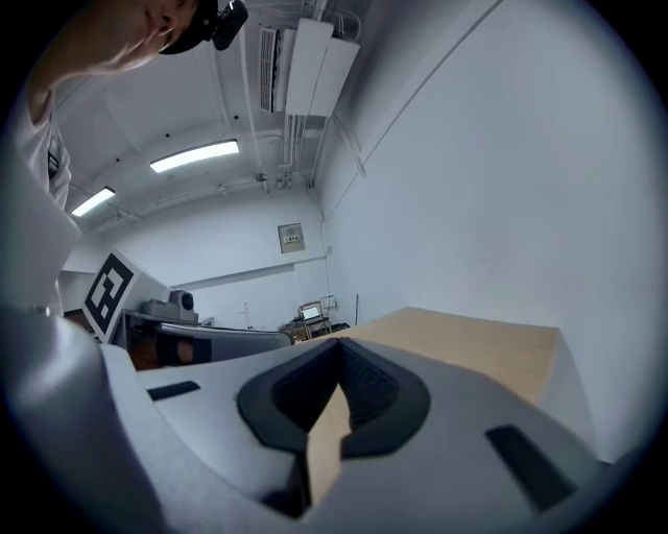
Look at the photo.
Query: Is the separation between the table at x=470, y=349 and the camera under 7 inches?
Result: No
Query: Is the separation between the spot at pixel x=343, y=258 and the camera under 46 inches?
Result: No
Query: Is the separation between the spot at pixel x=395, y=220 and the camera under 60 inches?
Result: Yes
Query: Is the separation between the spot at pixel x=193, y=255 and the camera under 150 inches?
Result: Yes
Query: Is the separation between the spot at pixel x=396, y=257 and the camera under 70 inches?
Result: Yes
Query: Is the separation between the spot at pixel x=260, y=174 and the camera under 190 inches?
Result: Yes
